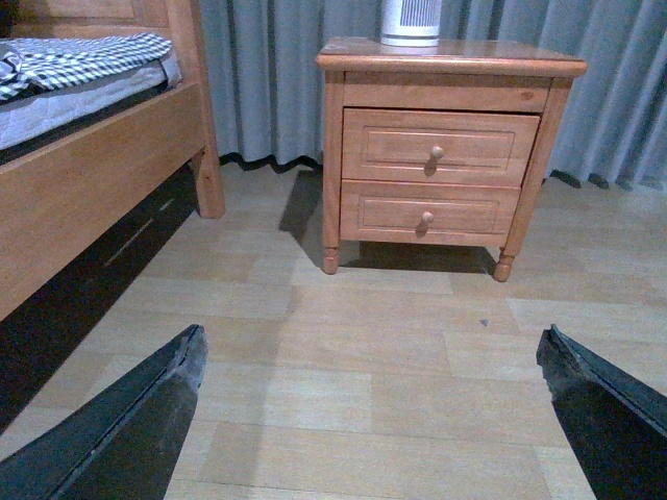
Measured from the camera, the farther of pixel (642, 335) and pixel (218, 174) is pixel (218, 174).
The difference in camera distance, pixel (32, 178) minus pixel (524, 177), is -32.8 cm.
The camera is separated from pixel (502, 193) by 85.0 cm.
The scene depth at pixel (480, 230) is 89.7 cm.
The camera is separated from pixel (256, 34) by 118.8 cm.
